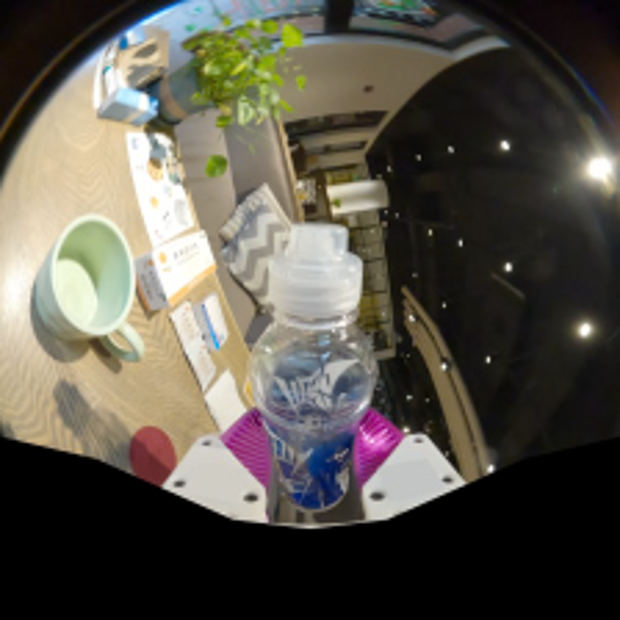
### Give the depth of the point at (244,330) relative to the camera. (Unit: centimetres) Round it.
Estimated at 115 centimetres.

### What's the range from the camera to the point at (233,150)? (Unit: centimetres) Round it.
Roughly 108 centimetres.

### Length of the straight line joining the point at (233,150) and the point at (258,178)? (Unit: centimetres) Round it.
About 23 centimetres apart.

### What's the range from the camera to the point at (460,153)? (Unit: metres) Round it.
The point at (460,153) sits about 2.19 metres away.

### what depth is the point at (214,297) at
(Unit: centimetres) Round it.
The camera is 45 centimetres from the point at (214,297).

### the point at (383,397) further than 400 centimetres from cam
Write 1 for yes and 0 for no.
1

